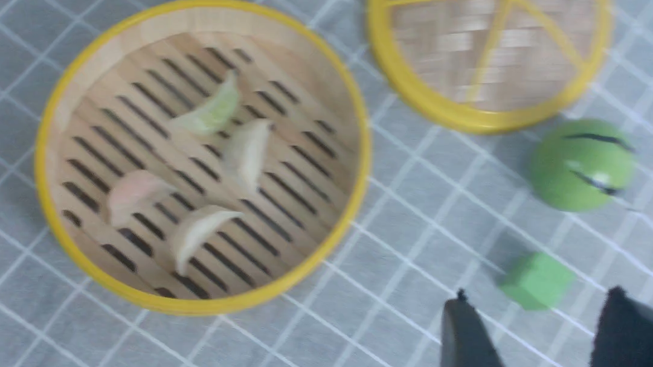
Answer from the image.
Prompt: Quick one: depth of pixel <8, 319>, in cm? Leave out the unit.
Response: 37.3

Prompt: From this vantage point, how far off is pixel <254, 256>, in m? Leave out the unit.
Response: 0.383

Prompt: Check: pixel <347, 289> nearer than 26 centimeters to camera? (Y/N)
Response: N

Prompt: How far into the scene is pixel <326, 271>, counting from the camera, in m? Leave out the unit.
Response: 0.419

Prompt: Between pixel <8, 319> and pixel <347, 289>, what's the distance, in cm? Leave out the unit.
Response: 24.0

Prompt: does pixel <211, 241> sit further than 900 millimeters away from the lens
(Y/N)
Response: N

